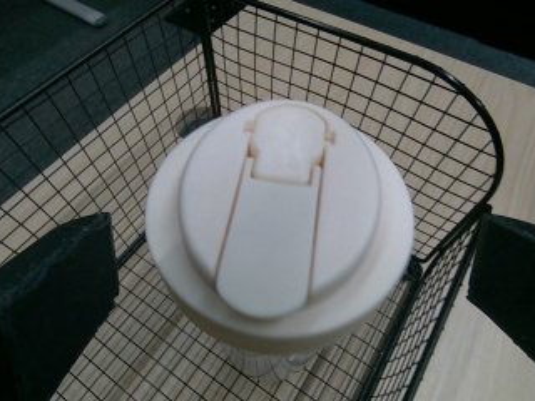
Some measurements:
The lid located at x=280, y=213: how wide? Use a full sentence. The real width of the lid located at x=280, y=213 is roughly 7.4 centimetres.
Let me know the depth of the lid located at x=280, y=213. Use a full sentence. The lid located at x=280, y=213 is at a depth of 9.7 centimetres.
